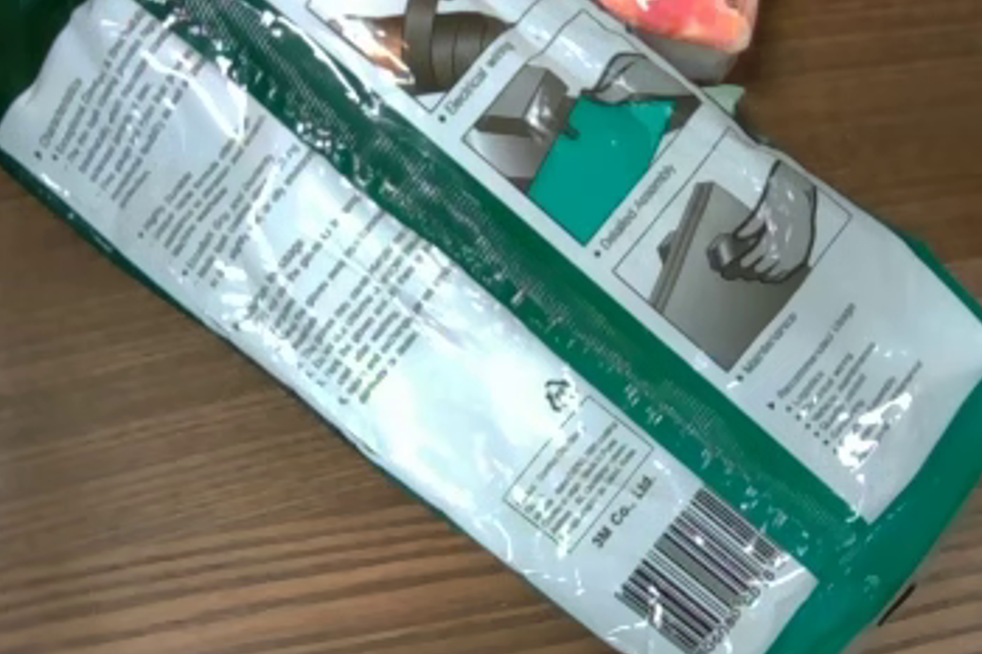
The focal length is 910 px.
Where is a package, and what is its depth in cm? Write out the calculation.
Position in the image: (453, 327)
Endpoints: (317, 412), (632, 31)
Span in pixels = sqrt((632 - 317)**2 + (412 - 31)**2) = 494 px
Actual span ~ 12.2 cm
Distance = focal length * actual span / span in pixels = 910 * 12.2 / 494 = 22.5 cm
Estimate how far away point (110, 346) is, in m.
0.25
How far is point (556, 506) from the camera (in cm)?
22.7
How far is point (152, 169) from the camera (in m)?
0.22
